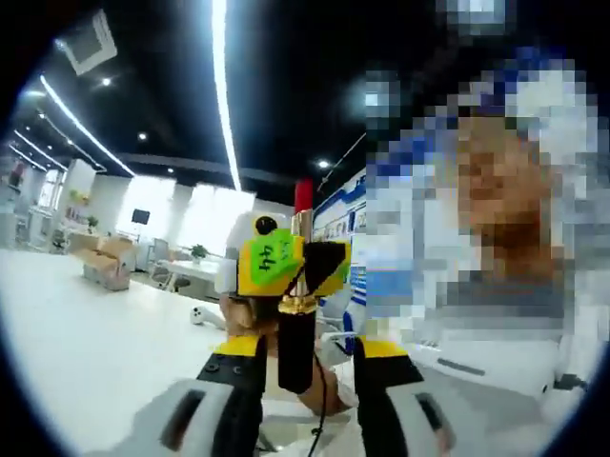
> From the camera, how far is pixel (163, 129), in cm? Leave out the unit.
268
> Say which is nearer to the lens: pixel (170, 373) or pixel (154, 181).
pixel (170, 373)
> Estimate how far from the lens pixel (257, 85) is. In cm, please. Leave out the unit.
194
